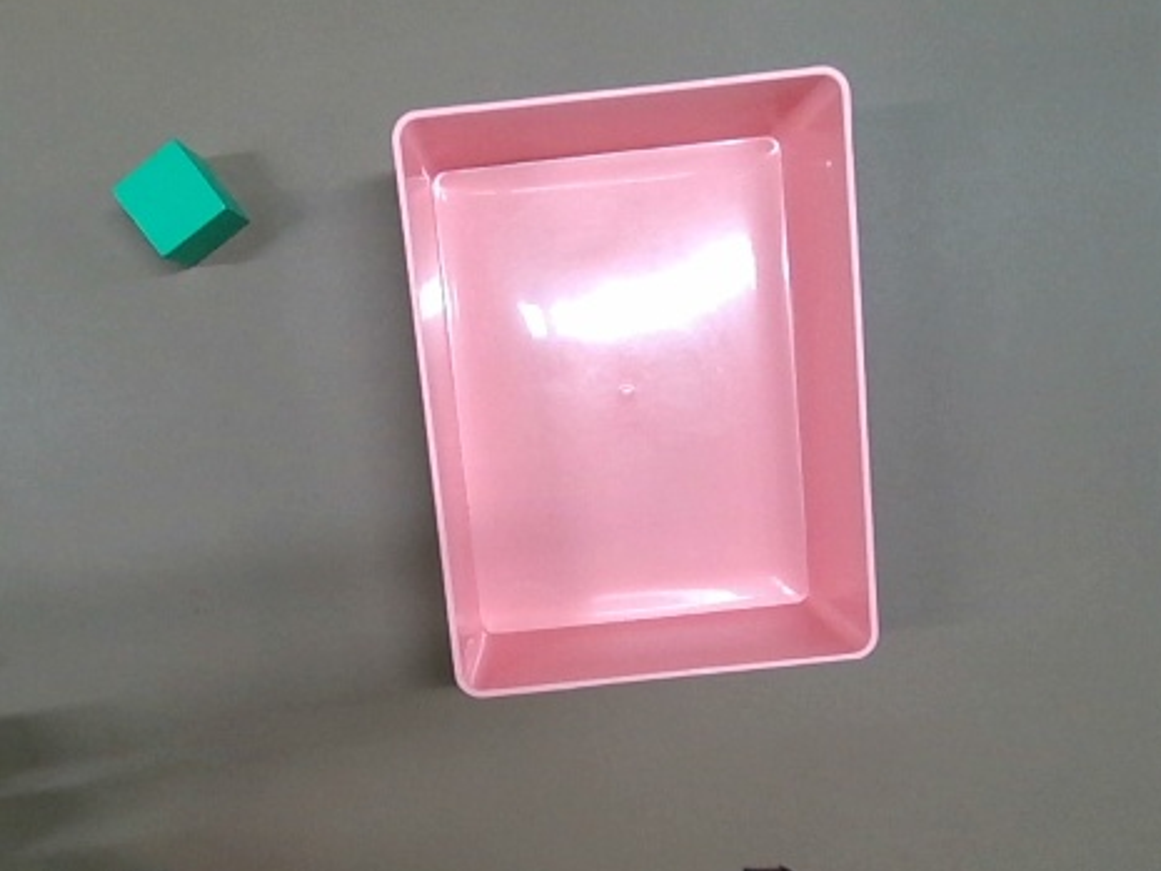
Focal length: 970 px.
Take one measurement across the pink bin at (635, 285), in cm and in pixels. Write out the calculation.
Physical size ≈ 32.0 cm
Opposite edges: (618, 92), (681, 675)
Size in the image = √((681 − 618)² + (675 − 92)²) = 586 px
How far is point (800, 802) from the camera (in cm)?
66.2
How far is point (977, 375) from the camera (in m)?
0.615
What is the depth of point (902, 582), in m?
0.637
